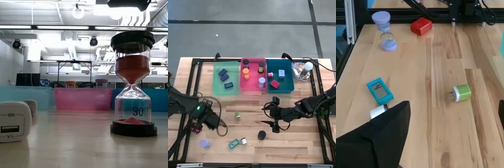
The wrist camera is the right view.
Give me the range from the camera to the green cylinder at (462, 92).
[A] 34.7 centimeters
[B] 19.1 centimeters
A
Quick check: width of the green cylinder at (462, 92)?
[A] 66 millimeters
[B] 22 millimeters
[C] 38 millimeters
C
